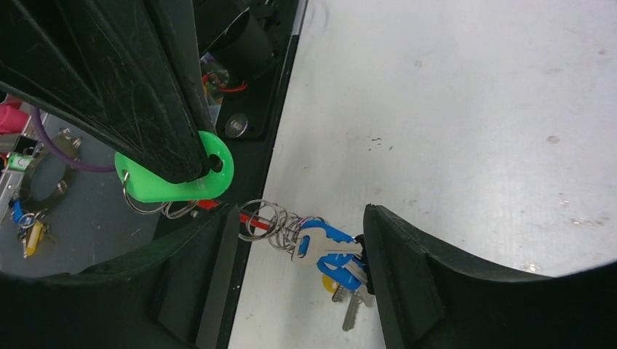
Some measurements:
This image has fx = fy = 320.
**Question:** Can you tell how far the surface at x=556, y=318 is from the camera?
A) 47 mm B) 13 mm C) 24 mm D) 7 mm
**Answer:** A)

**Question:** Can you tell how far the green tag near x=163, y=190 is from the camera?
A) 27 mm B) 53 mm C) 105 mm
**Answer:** C)

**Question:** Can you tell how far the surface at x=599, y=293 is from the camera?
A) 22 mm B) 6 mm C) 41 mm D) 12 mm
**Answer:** C)

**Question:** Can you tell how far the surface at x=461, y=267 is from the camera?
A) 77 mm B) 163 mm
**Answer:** A)

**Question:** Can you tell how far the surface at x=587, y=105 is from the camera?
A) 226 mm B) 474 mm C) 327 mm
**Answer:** A)

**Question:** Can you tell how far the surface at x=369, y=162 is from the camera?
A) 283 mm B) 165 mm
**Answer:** A)

